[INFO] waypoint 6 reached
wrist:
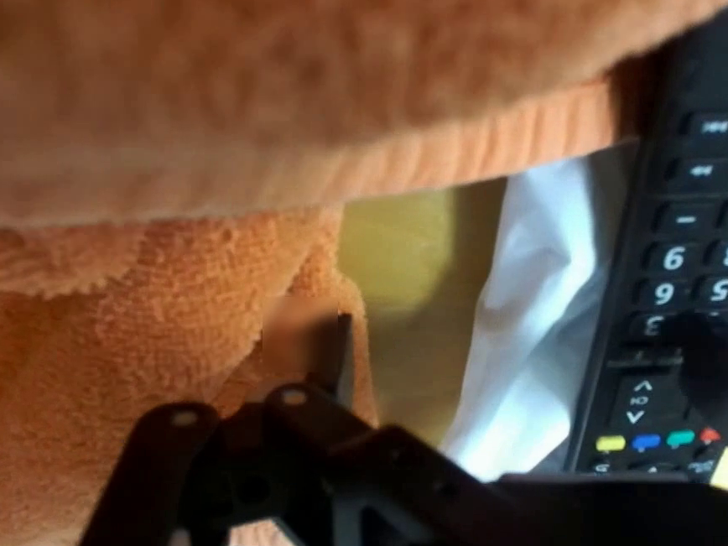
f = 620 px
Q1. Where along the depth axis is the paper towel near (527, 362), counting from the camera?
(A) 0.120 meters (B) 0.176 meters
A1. B

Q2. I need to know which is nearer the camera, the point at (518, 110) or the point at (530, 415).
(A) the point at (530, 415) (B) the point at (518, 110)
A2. B

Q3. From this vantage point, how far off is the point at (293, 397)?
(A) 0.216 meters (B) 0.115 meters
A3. B

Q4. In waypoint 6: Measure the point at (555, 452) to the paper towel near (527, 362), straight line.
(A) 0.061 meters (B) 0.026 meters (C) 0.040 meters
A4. C

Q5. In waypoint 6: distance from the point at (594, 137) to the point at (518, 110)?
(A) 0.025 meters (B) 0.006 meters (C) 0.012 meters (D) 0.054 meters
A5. A

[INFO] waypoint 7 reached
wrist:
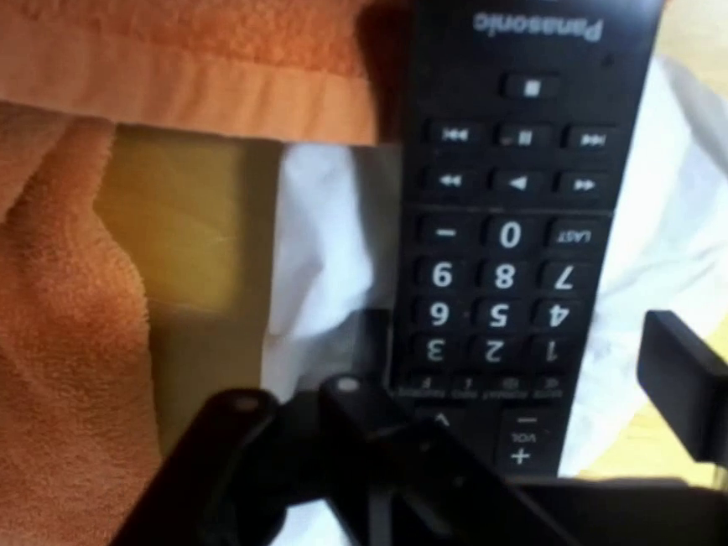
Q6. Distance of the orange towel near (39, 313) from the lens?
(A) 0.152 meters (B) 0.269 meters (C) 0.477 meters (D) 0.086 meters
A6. A

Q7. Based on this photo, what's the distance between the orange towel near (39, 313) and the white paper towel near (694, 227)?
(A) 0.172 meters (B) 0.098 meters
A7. A

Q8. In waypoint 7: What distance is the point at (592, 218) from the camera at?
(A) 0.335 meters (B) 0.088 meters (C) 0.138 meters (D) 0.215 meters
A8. C

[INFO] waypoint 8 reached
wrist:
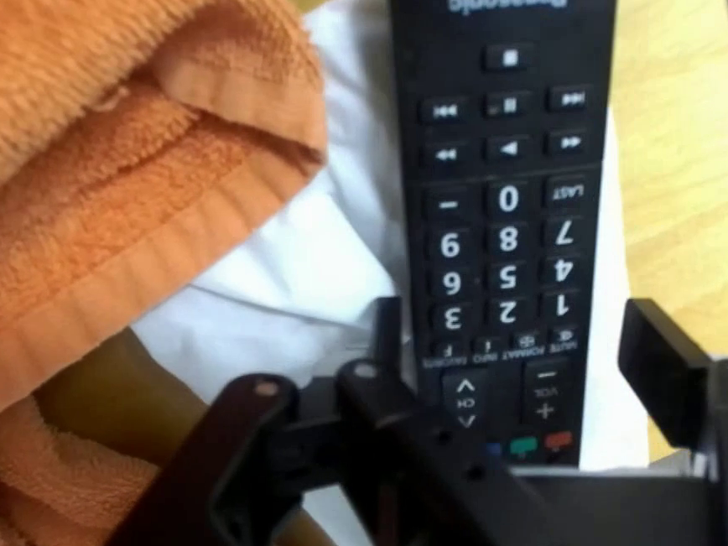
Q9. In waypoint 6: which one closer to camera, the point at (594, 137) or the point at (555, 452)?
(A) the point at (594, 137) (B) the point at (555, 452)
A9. A

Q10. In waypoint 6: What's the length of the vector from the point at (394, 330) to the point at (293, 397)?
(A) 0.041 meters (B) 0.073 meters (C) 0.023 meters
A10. B

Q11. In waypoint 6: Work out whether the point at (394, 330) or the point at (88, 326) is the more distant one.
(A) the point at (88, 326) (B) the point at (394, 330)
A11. B

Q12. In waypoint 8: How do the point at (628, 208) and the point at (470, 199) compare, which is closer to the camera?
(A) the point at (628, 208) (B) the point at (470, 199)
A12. B

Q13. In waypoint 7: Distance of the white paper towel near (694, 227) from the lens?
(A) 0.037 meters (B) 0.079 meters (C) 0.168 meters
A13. C

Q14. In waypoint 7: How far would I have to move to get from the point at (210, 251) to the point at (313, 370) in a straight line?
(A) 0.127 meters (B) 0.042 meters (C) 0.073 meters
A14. B

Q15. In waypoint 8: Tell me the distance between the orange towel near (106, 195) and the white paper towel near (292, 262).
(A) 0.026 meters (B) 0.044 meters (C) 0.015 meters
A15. B

